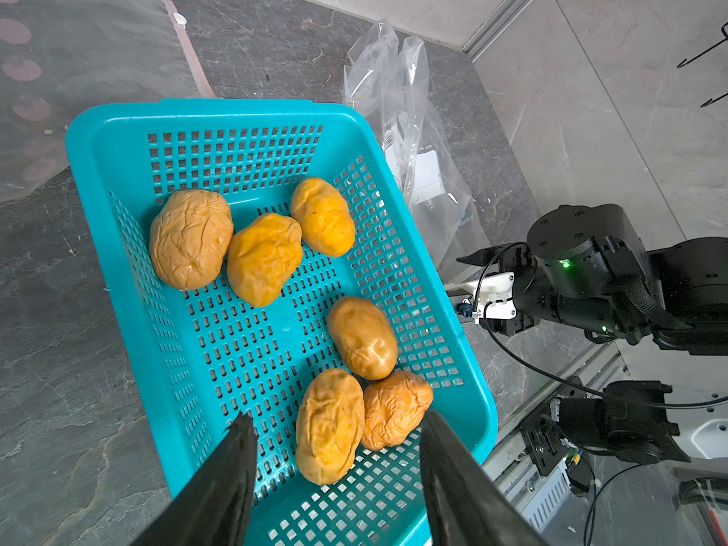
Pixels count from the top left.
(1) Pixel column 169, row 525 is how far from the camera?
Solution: Roughly 2.4 inches.
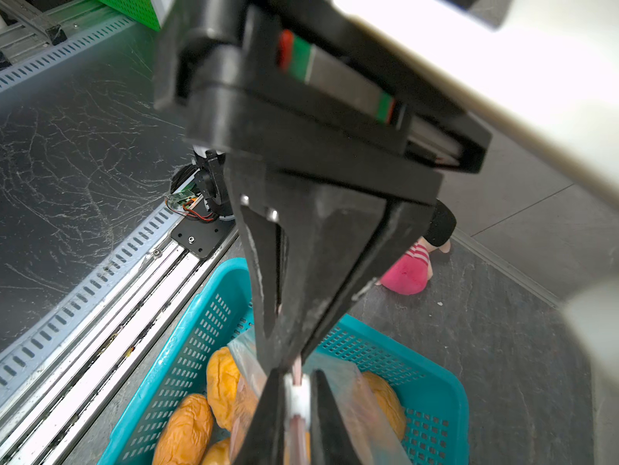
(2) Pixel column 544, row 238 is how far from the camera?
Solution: Roughly 22.0 inches.
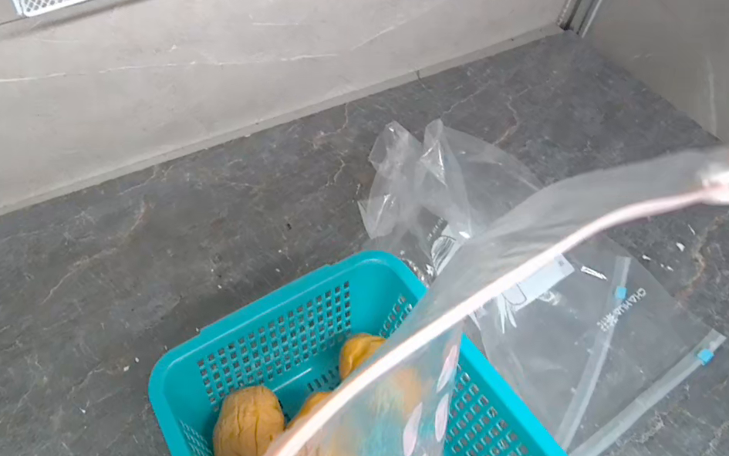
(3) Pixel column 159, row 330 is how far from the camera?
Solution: Roughly 21.4 inches.
